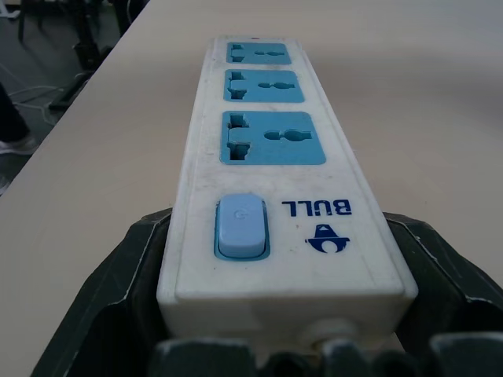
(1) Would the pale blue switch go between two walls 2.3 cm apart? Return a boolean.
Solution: true
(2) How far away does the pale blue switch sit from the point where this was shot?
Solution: 6.8 cm
